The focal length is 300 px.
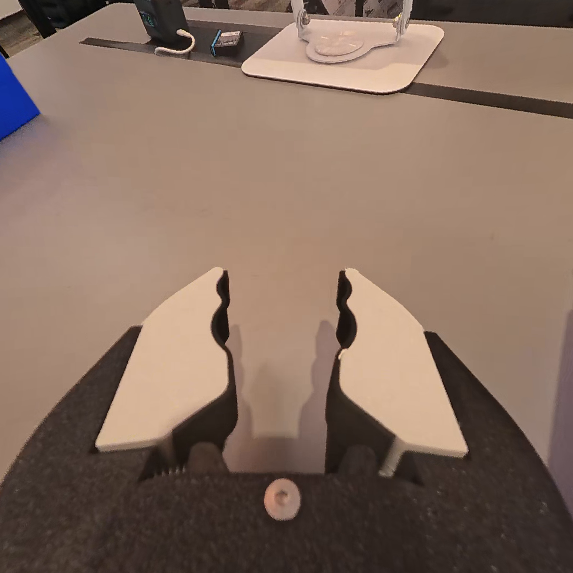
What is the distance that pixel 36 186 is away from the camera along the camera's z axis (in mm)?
332

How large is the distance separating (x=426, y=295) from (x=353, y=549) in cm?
17.8

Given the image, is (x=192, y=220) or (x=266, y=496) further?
(x=192, y=220)

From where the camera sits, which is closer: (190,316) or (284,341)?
(190,316)

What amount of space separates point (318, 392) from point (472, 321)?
0.104 metres

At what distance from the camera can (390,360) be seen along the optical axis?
8.1 centimetres

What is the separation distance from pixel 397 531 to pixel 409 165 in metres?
0.280

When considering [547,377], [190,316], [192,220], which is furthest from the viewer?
[192,220]

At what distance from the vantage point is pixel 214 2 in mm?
2036

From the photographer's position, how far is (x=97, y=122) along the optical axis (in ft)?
1.281

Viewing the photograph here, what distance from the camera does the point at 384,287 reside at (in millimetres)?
205

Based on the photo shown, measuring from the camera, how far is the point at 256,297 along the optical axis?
21.5cm

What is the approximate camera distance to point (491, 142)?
0.267 metres

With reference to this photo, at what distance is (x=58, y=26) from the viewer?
188.5 cm

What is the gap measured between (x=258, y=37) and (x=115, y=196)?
354 mm

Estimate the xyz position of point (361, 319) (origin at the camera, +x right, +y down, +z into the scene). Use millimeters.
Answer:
(24, 11, 96)

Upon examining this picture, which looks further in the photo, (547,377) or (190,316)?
(547,377)

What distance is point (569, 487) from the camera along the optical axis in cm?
13.5

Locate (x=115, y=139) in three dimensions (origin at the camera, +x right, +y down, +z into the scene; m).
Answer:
(-0.205, -0.175, 0.362)

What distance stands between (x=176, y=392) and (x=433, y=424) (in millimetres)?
59

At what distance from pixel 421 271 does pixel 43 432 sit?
0.209 metres

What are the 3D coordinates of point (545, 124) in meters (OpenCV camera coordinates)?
(0.230, -0.143, 0.269)

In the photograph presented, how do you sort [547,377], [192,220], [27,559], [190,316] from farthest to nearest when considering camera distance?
[192,220]
[547,377]
[190,316]
[27,559]
